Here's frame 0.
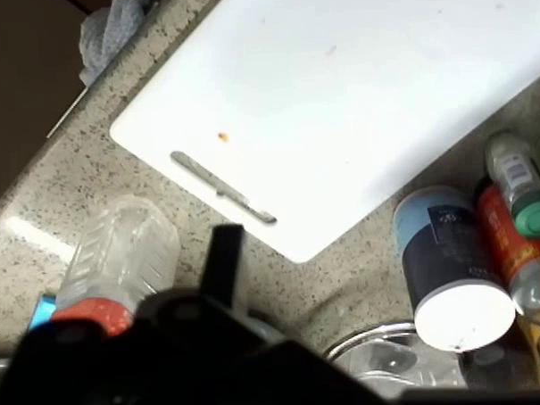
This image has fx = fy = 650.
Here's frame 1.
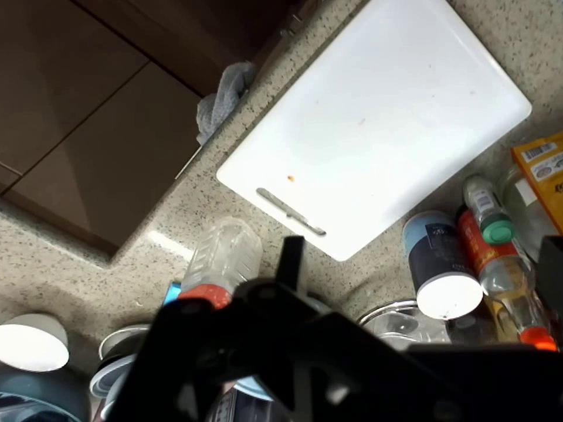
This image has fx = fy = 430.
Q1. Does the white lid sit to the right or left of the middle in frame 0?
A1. Right.

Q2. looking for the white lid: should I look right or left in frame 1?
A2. Right.

